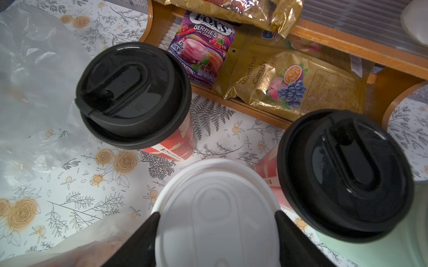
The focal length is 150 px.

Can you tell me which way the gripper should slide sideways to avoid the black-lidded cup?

Right.

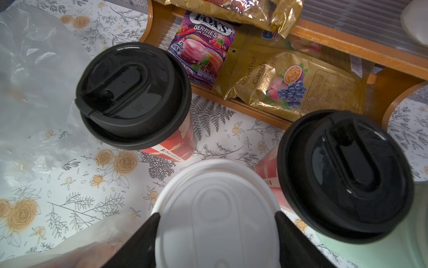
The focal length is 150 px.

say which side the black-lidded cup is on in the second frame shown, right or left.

Left.

